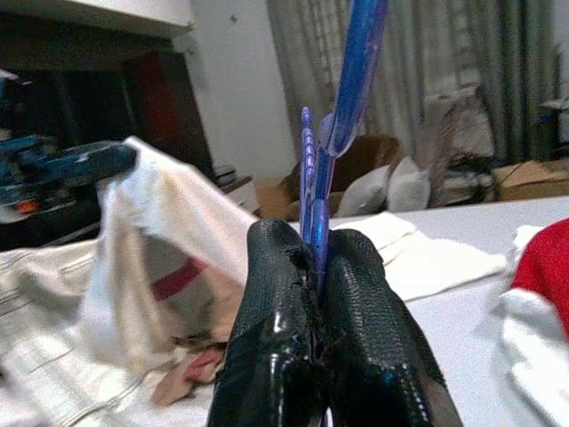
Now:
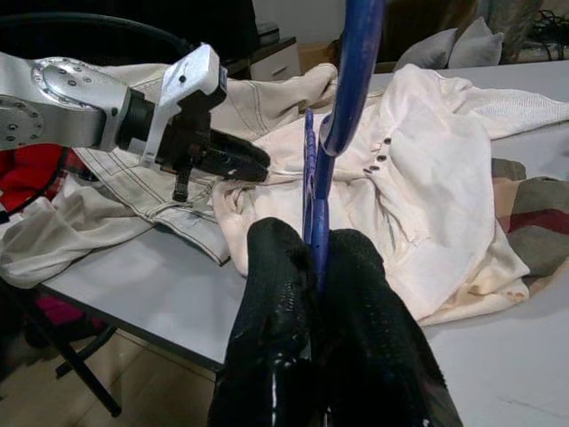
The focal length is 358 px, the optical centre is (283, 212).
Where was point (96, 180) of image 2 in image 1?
[8, 383]
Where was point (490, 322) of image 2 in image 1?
out of view
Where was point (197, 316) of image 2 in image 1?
out of view
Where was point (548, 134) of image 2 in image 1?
[475, 289]
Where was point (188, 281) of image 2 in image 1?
out of view
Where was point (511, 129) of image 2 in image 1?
[442, 285]
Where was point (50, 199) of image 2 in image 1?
out of view
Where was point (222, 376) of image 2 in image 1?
on the gripper
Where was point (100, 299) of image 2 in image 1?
out of view
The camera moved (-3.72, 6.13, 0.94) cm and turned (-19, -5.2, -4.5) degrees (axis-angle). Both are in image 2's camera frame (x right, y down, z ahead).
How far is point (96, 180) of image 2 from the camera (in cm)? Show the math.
Same point in image 1: (8, 383)
Lens distortion: small
Without the rotation = (8, 383) rotated by (19, 5.2, 4.5) degrees = (69, 230)
Disparity in y = 230 - 180 = 50 px
Pixels from centre = 230 - 212 = 18 px
Depth = (focal length * move down - pixels from centre * move ahead) / disparity = (358 * 6.13 - 18 * 0.94) / 50 = (2194.54 - 16.92) / 50 = 2177.62 / 50 = 43.6 cm
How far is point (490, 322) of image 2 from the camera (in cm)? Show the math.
Same point in image 1: out of view, so can't triangulate
Depth by eye: about 22.5 cm
